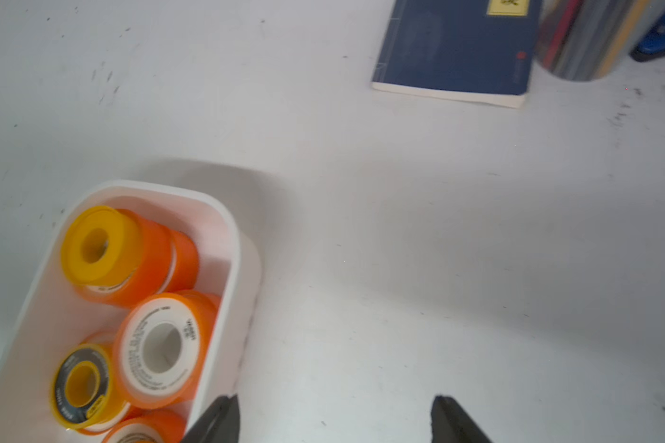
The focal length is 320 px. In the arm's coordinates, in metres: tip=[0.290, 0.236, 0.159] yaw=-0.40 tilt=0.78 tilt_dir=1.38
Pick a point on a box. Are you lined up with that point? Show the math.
Box: pixel (237, 245)
Where the gripper would land, going straight down: (369, 367)
Error right in the picture ≈ -0.082 m
Error up in the picture ≈ 0.075 m
Picture right, in the arm's axes = (cos(yaw), sin(yaw)) = (cos(-0.40), sin(-0.40)) = (0.921, -0.389)
Picture up, in the arm's axes = (-sin(yaw), cos(yaw)) = (0.389, 0.921)
Move = error right · picture right + error up · picture up = -0.082 · (0.921, -0.389) + 0.075 · (0.389, 0.921) = (-0.046, 0.101) m
Target = tip + move = (0.290, 0.236) + (-0.046, 0.101) = (0.244, 0.337) m
Length of the move = √((-0.046)² + 0.101²) = 0.111 m
Lined up (within 0.02 m)? 0.111 ≥ 0.02, so no
